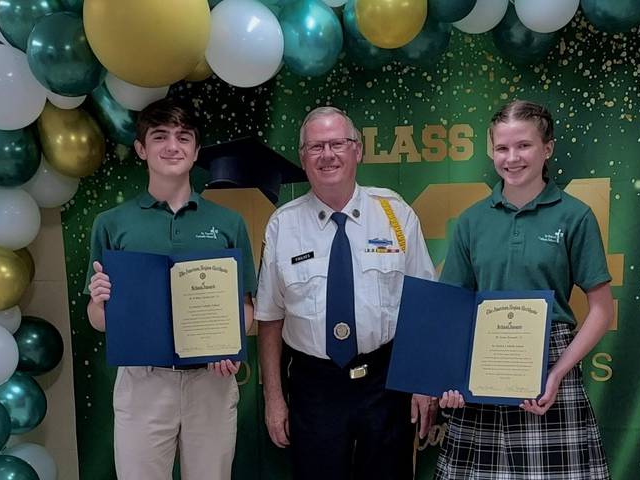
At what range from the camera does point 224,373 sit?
1.96 meters

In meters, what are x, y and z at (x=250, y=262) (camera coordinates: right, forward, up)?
(-0.23, 2.06, -0.07)

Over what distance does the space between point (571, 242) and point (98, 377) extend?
79.3 inches

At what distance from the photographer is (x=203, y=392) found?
2026 millimetres

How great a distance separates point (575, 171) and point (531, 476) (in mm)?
1191

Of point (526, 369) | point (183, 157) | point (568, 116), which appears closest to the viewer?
point (526, 369)

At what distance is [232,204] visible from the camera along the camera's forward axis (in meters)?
2.55

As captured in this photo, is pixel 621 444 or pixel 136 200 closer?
pixel 136 200

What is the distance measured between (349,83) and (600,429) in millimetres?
1709

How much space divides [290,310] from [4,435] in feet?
3.68

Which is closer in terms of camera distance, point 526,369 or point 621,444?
point 526,369

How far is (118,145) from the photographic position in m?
2.53

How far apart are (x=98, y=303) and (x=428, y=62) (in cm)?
139

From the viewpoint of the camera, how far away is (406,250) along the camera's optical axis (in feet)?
6.77

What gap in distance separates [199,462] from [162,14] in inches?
55.0

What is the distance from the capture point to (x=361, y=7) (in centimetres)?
201

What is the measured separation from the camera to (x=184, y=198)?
2.01 m

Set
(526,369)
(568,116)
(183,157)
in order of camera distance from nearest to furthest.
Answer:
(526,369) → (183,157) → (568,116)

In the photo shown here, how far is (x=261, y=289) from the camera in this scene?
2101 mm

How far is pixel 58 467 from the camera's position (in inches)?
110

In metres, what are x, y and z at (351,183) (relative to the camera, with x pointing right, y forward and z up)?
(0.11, 2.09, 0.19)

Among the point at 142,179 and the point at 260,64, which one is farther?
the point at 142,179

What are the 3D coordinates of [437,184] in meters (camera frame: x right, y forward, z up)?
(0.47, 2.45, 0.22)
